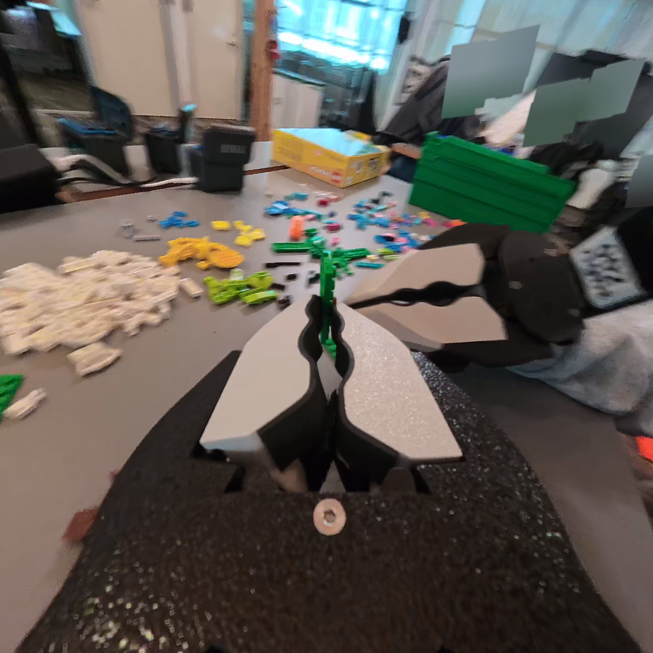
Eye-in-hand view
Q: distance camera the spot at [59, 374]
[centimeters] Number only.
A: 16.6
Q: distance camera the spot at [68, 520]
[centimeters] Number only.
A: 12.0
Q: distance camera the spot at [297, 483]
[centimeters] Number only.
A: 15.2
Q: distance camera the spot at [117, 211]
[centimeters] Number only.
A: 31.4
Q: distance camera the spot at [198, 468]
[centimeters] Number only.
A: 6.0
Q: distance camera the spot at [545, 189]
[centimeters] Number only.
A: 50.9
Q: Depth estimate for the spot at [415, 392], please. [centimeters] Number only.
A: 7.9
